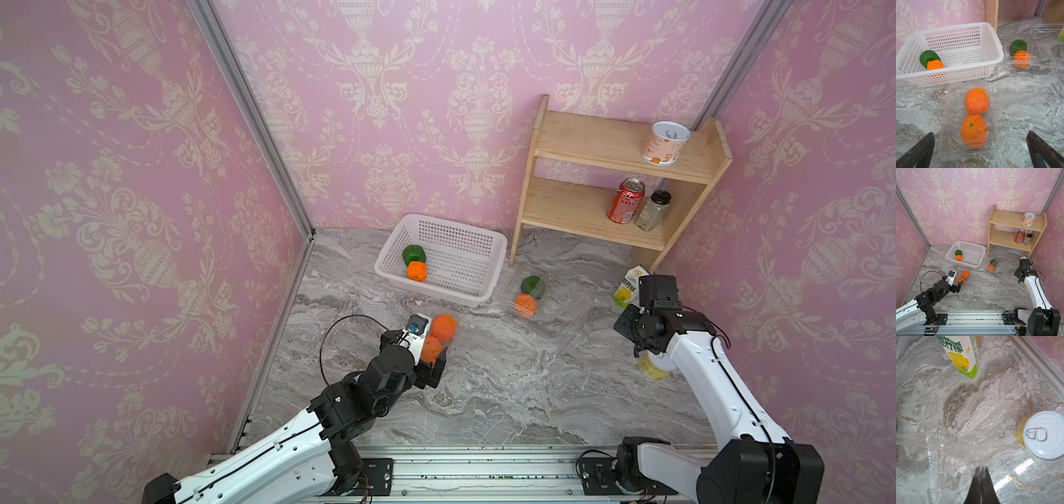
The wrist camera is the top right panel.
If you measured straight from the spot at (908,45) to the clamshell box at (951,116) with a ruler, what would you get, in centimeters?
roughly 30.9 centimeters
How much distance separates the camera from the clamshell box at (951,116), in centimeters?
About 29.9 centimeters from the camera.
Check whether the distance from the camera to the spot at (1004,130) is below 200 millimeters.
no
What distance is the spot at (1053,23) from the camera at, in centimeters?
About 54.7 centimeters.
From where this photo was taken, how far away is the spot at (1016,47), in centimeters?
It's 39.0 centimeters away.
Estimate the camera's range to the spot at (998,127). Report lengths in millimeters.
The depth is 271 millimeters.
